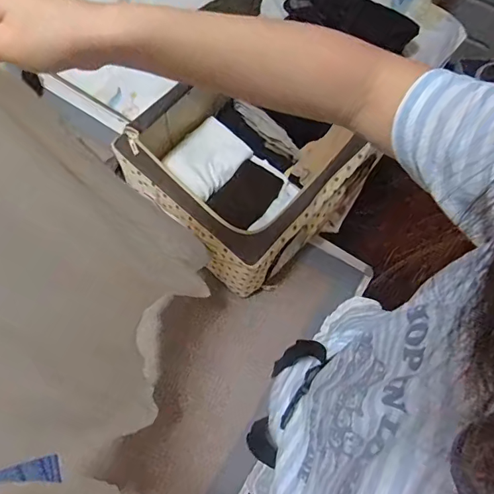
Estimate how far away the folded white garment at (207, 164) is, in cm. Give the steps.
Opposite edges: (232, 132), (181, 183)
Actual size ≈ 18.1 cm
Size in the image = sqrt((232 - 181)^2 + (183 - 132)^2) = 72 px
Focal length ≈ 430 px
Distance = focal length * actual size / size in the image = 430 * 18.1 / 72 = 108.1 cm
